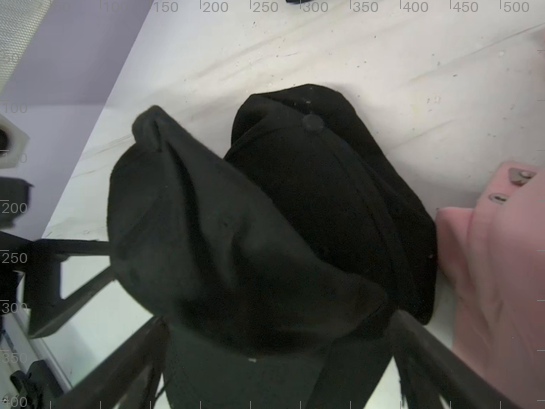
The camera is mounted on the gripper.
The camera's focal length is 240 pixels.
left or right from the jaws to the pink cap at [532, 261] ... Right.
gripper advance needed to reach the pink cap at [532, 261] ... 0.6 inches.
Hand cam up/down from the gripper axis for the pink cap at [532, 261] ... Up.
